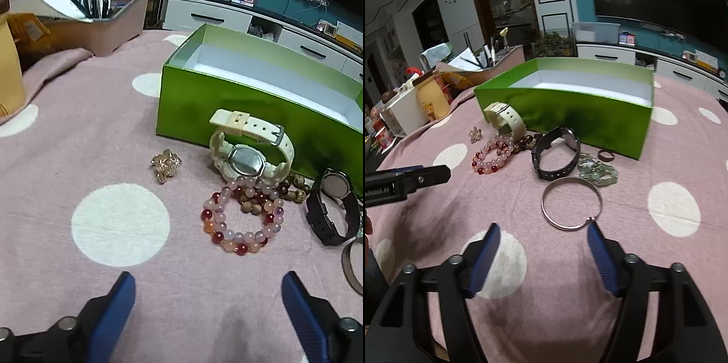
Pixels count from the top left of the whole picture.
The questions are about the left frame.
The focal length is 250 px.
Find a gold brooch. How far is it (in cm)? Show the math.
Pixel: (166, 165)
Endpoints: (156, 154), (173, 176)
Span in the image = √((173 − 156)² + (176 − 154)²) = 28 px
Actual span ≈ 2.2 cm
Distance = focal length × actual span / span in the image = 250 × 2.2 / 28 = 19.6 cm
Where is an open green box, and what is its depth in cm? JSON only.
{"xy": [315, 137], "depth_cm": 20.2}
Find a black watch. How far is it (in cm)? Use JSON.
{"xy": [333, 208], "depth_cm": 22.9}
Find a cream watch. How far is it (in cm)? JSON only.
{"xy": [250, 151], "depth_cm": 21.4}
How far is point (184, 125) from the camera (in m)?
0.22
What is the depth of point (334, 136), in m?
0.20
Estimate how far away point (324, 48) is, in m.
1.47
